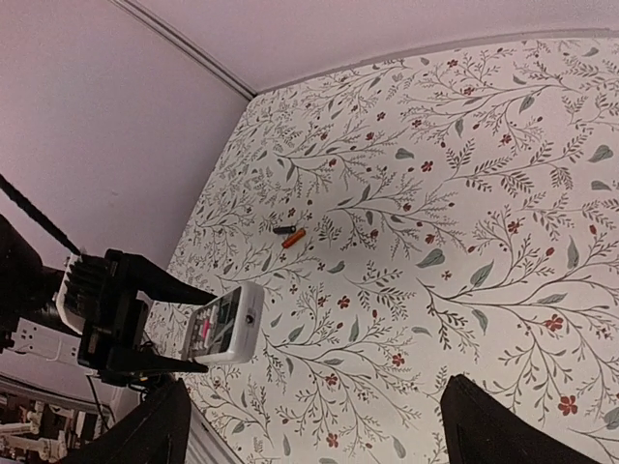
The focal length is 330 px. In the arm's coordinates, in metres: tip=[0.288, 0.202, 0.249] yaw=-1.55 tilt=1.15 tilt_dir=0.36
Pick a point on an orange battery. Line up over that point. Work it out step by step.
Orange battery: pixel (300, 234)
Going straight down, the gripper lands at: (472, 402)
Error right in the image ~ -0.195 m
Error up in the image ~ 0.268 m
Image right, in the arm's axes = (cos(yaw), sin(yaw)) = (cos(-1.55), sin(-1.55)) = (0.021, -1.000)
Image up, in the arm's axes = (-sin(yaw), cos(yaw)) = (1.000, 0.021)
Move = error right * image right + error up * image up = -0.195 * (0.021, -1.000) + 0.268 * (1.000, 0.021) = (0.264, 0.201) m
New position = tip + move = (0.288, 0.202) + (0.264, 0.201) = (0.552, 0.403) m
Length of the move = sqrt(0.264**2 + 0.201**2) = 0.332 m
Lined up already (within 0.02 m)? 0.332 >= 0.02, so no
